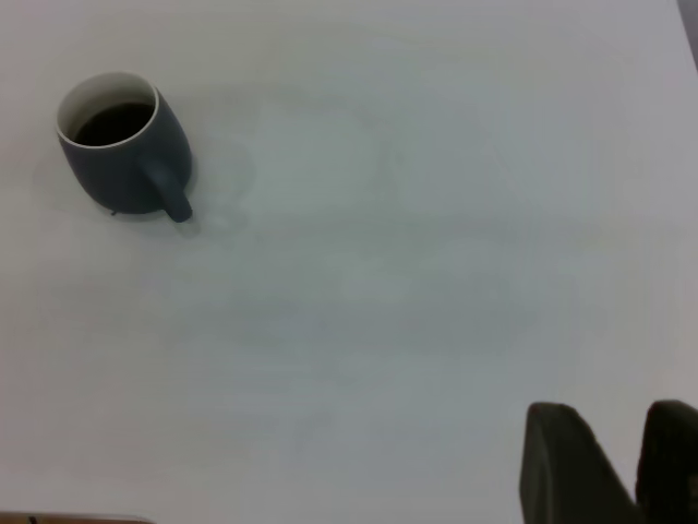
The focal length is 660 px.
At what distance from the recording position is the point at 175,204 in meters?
0.534

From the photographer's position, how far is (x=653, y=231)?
1.831 feet

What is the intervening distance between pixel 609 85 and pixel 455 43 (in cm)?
15.3

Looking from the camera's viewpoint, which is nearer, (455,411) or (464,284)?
(455,411)

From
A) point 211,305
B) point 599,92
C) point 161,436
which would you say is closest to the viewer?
point 161,436

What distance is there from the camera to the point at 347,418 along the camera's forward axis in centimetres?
48.2

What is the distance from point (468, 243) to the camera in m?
0.553

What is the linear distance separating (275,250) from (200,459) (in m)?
0.176

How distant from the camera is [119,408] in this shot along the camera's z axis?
48.8 centimetres

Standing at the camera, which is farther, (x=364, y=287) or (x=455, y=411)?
(x=364, y=287)

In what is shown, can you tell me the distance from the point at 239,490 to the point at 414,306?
19.0 cm

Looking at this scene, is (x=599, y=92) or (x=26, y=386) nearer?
(x=26, y=386)

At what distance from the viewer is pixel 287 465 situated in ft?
1.530

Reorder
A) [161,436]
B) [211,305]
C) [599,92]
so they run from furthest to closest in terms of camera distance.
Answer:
[599,92]
[211,305]
[161,436]

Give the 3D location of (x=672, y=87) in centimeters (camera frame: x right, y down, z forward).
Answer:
(31.3, -17.1, 63.7)

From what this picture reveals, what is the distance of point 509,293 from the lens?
53.1 centimetres

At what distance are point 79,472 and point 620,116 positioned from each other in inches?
21.45

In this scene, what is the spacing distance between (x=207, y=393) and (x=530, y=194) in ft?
1.040

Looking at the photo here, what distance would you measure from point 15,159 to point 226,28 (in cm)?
24.1

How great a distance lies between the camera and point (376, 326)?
517 mm

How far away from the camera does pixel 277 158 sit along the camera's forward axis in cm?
59.8

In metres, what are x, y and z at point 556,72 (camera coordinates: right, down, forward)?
(0.207, -0.189, 0.647)

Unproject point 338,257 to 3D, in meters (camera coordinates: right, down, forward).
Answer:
(-0.004, -0.009, 0.548)
